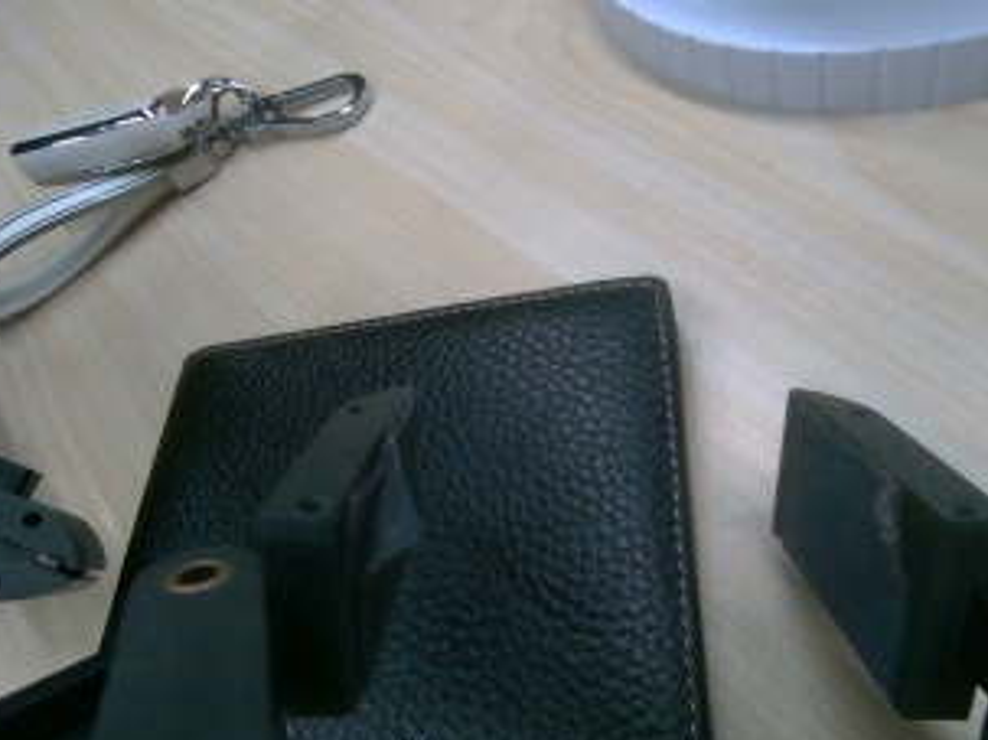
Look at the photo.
From this photo, how wide is the white key fob seen at (125, 138)?
A: 0.08 metres
B: 0.05 metres
C: 0.02 metres
D: 0.03 metres
C
Seen from the camera, which is farther off, the white key fob seen at (125, 138) or the wallet?
A: the wallet
B: the white key fob
B
How distant is the white key fob seen at (125, 138) from the wallet seen at (536, 686)?
A: 0.20 metres
B: 0.10 metres
A
